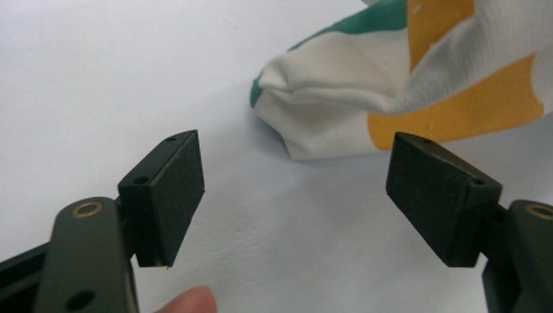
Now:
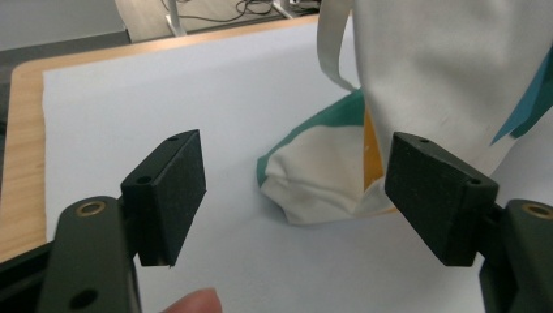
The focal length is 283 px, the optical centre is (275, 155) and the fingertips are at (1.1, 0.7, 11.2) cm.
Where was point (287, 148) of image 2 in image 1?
[291, 53]
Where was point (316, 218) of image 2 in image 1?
[327, 150]
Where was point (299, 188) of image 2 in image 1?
[305, 94]
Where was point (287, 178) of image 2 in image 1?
[288, 87]
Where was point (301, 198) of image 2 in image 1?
[308, 119]
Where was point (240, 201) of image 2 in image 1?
[231, 131]
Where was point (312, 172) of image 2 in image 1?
[323, 69]
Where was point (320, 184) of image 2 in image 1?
[335, 81]
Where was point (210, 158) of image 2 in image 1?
[195, 83]
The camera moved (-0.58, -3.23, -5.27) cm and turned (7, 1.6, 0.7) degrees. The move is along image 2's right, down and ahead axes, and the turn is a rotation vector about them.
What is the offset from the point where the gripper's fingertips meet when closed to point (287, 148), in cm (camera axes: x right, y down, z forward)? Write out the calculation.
Match in image 1: (291, 53)
Lens distortion: small
With the camera's turn undone = (291, 53) rotated by (-7, -1.6, -0.7) degrees = (282, 91)
Disparity in y = 91 - 148 = -57 px
Pixels from centre = 91 - 155 = -64 px
Depth = (focal length * move down - pixels from centre * move ahead) / disparity = (283 * (-3.23) - (-64) * (-5.27)) / (-57) = (-914.09 - 337.28) / (-57) = -1251.37 / (-57) = 22.0 cm
Right of the camera = (x - centre x) * depth / focal length = (287 - 275) * 22.0 / 283 = 0.9 cm
Down from the camera = (y - centre y) * depth / focal length = (148 - 155) * 22.0 / 283 = -0.5 cm
From the fingertips = (right, down, depth) - fingertips = (0.9, -0.5, 22.0) - (1.1, 0.7, 11.2) = (-0.2, -1.2, 10.8) cm
Between the fingers? no
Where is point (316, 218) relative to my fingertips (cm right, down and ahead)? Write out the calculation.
Match in image 1: (327, 150)
Lens distortion: small
With the camera's turn undone = (327, 150) rotated by (-7, -1.6, -0.7) degrees = (319, 184)
Disparity in y = 184 - 218 = -34 px
Pixels from centre = 184 - 155 = 29 px
Depth = (focal length * move down - pixels from centre * move ahead) / disparity = (283 * (-3.23) - 29 * (-5.27)) / (-34) = (-914.09 - (-152.83)) / (-34) = -761.26 / (-34) = 22.4 cm
Right of the camera = (x - centre x) * depth / focal length = (316 - 275) * 22.4 / 283 = 3.2 cm
Down from the camera = (y - centre y) * depth / focal length = (218 - 155) * 22.4 / 283 = 5.0 cm
From the fingertips = (right, down, depth) - fingertips = (3.2, 5.0, 22.4) - (1.1, 0.7, 11.2) = (2.1, 4.3, 11.2) cm
Between the fingers? no
